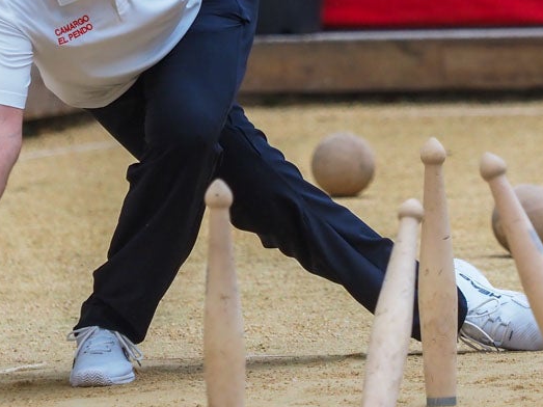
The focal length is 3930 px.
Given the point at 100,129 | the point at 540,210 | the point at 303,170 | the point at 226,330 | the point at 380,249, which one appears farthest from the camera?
the point at 100,129

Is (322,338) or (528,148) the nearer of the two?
(322,338)

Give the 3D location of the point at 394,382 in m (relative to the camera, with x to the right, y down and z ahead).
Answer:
(0.27, 0.40, 8.70)

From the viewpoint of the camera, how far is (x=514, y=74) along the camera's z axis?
22.5 m

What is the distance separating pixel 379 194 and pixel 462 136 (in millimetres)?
3224

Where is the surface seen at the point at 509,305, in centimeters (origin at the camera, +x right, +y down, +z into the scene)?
(67, 29, 1117)

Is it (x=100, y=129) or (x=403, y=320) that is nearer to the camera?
(x=403, y=320)

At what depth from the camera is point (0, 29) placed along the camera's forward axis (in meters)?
10.1

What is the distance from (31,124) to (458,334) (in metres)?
11.3

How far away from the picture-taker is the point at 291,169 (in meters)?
11.1

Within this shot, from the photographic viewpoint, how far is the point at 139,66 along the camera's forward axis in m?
10.6

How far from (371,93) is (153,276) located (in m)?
12.4

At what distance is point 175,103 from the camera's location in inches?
412

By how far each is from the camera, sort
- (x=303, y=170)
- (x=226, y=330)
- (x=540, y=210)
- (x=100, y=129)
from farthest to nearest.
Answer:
(x=100, y=129) > (x=303, y=170) > (x=540, y=210) > (x=226, y=330)

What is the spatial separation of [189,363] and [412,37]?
11.3 m

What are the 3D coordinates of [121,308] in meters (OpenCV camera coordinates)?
(-0.42, 0.29, 10.96)

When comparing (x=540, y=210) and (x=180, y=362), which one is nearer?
(x=180, y=362)

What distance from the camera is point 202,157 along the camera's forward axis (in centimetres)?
1051

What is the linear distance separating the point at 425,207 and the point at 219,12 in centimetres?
214

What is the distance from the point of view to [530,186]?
14066 mm

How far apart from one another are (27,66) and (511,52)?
1247 centimetres

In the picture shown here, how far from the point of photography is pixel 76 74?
10.5m

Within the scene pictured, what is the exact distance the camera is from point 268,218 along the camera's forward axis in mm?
11042
